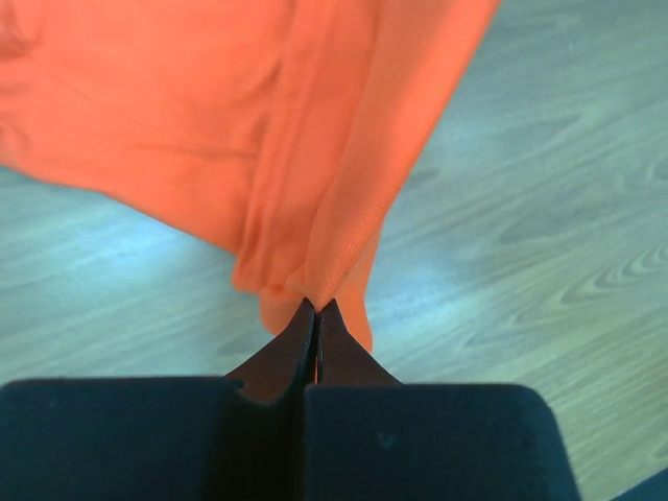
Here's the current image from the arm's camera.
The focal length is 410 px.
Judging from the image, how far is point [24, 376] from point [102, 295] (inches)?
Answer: 2.5 in
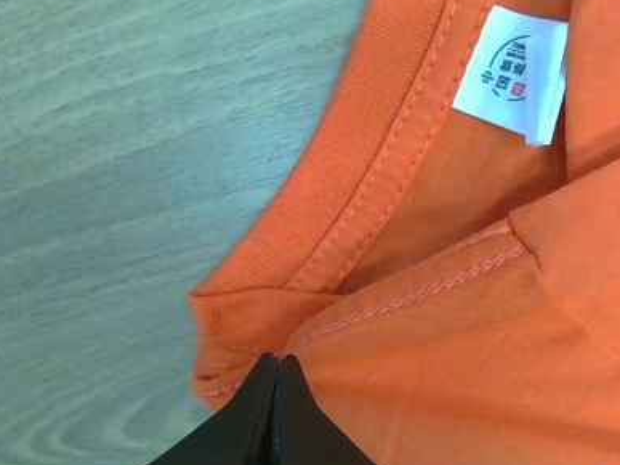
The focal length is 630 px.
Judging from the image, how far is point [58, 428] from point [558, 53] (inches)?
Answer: 7.0 in
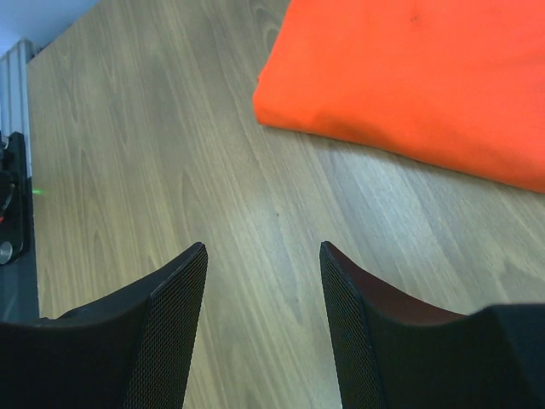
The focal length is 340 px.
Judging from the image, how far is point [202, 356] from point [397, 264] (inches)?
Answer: 7.3 in
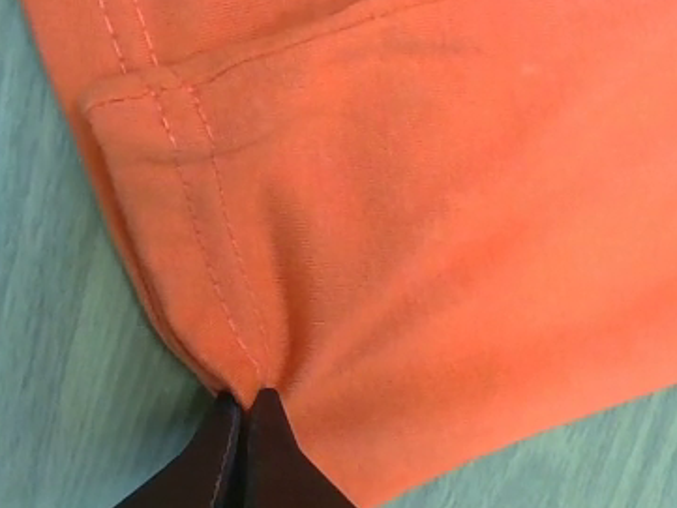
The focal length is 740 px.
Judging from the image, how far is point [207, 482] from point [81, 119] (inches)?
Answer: 2.8 in
